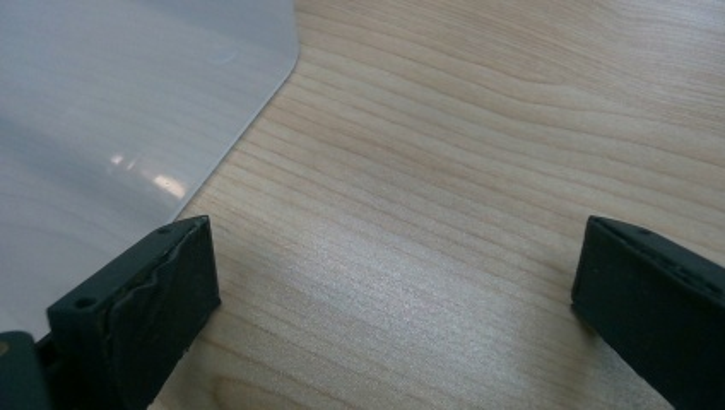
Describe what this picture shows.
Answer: Two dark gripper jaws are held open above a wood-grain surface, with a translucent plastic object at the upper left.
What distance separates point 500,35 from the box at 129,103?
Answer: 13.8 centimeters
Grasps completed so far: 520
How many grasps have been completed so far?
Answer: 520 grasps
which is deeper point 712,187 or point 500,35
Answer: point 500,35
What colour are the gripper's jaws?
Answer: Black
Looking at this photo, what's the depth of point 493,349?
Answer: 9.4 centimeters
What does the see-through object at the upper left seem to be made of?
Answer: Translucent plastic
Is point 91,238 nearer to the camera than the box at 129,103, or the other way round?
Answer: point 91,238
